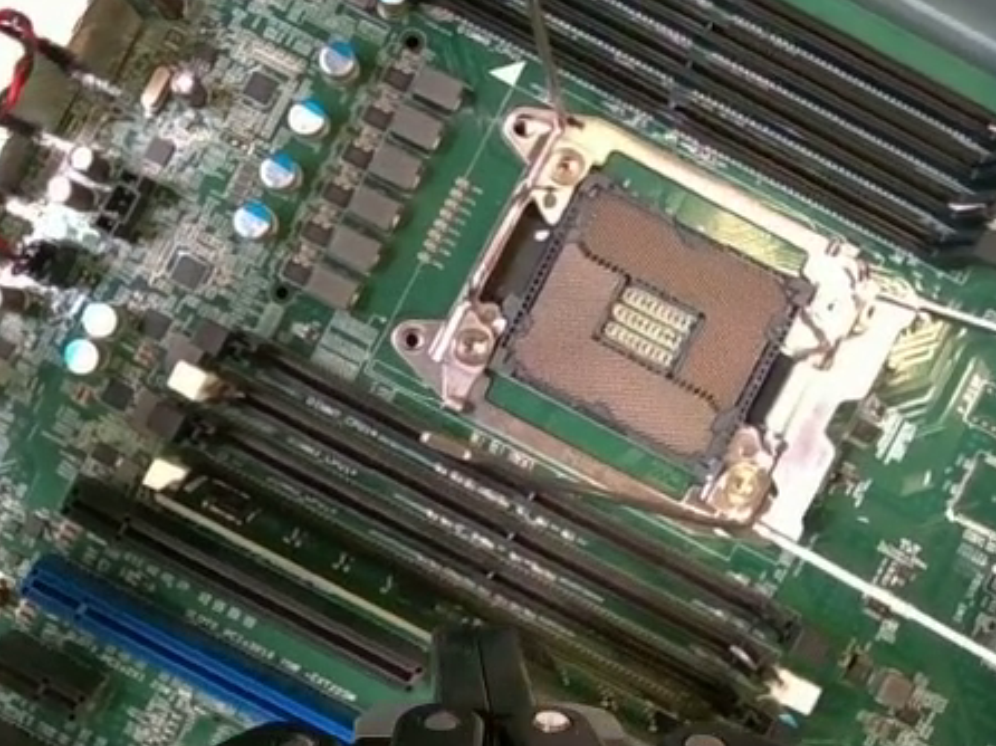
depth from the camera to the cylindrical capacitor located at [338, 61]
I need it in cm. Close to 19.9 centimeters.
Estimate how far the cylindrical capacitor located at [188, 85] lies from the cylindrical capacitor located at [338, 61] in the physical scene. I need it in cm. About 3.4 centimeters apart.
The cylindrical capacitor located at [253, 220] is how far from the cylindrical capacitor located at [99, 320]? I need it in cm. My estimate is 4.2 centimeters.
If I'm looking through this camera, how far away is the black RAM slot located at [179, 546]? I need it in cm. I'd say 19.7 centimeters.
